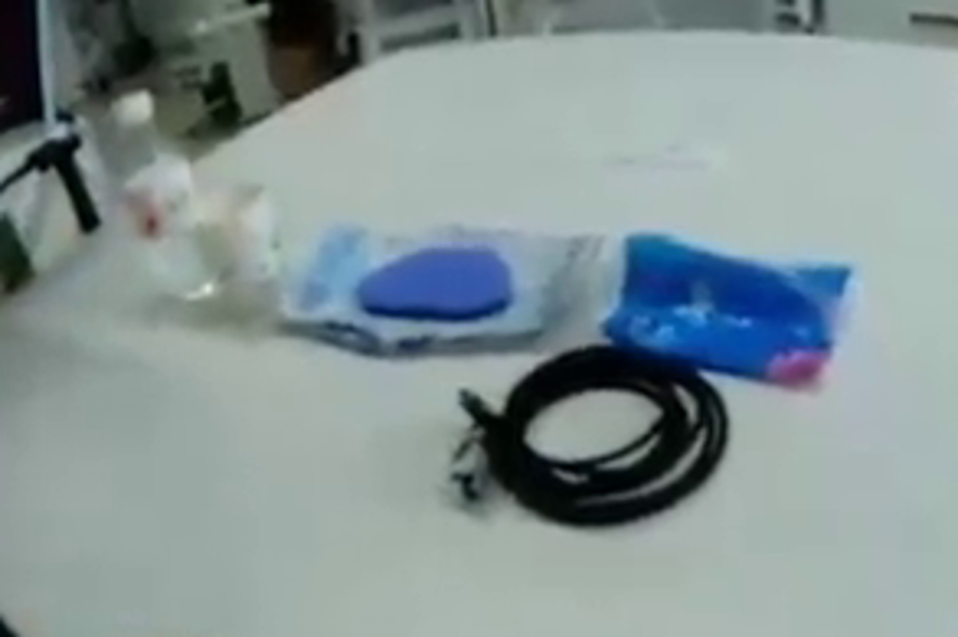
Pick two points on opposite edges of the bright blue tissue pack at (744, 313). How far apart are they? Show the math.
True size ≈ 12.4 cm
Opposite edges: (620, 293), (836, 328)
Apparent size = √((836 - 620)² + (328 - 293)²) = 219 px
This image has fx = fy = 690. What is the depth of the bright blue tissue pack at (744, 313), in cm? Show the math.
Depth = focal length × true size / apparent size = 690 × 12.4 / 219 = 39.1 cm
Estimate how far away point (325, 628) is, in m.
0.26
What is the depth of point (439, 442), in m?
0.34
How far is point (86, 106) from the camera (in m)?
4.30
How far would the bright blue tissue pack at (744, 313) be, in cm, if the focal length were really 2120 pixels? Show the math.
Depth = focal length × true size / apparent size = 2120 × 12.4 / 219 = 120.0 cm
